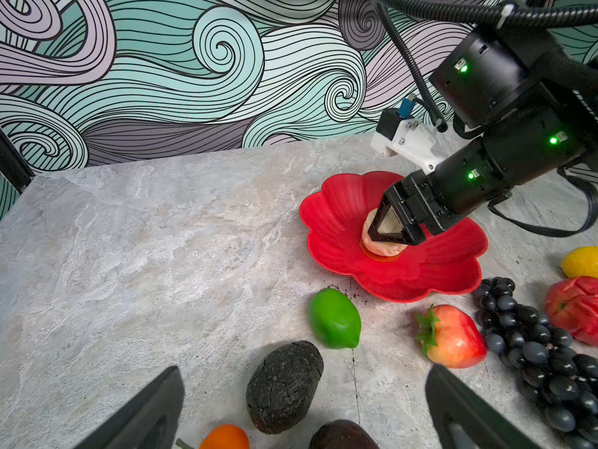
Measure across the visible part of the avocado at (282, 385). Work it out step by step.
True span: about 5.5 cm
Opposite edges: (253, 373), (313, 398)
Span in the image = sqrt((313 - 253)^2 + (398 - 373)^2) = 65 px
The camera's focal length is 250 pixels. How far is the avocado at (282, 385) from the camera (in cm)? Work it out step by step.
Distance from the camera = focal length * true span / span in the image = 250 * 5.5 / 65 = 21.2 cm
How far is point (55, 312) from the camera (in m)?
0.304
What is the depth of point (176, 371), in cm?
8.9
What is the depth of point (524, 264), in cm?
37.5
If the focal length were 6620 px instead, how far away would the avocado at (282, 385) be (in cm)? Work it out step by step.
Distance from the camera = focal length * true span / span in the image = 6620 * 5.5 / 65 = 560.2 cm
